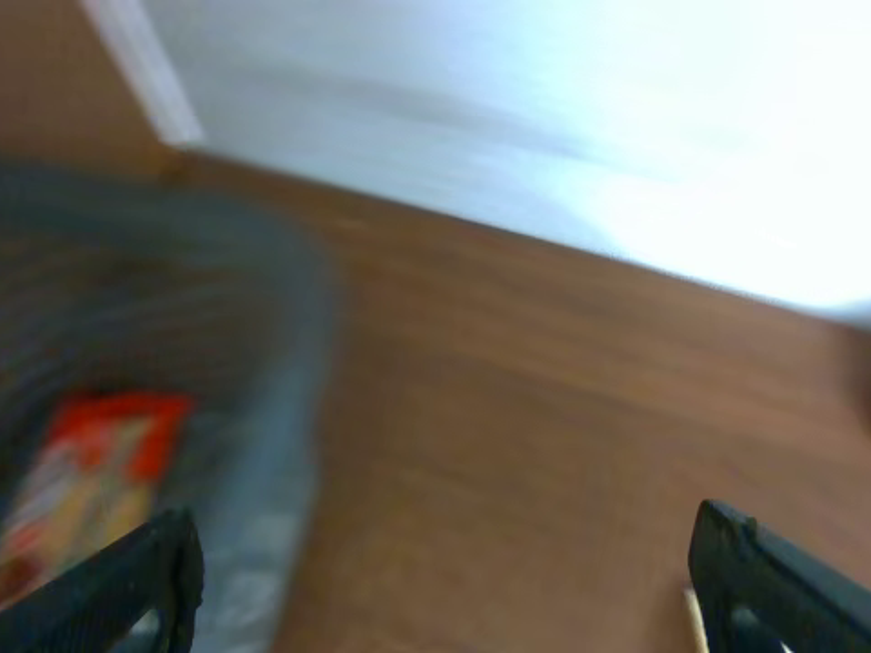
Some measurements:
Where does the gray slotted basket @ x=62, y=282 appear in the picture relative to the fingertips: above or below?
above
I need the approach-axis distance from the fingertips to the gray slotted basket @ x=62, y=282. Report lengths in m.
0.262
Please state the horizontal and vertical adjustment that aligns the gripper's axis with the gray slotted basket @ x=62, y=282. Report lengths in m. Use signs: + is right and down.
[-0.237, 0.060]
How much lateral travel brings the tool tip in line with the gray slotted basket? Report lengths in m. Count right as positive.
-0.237
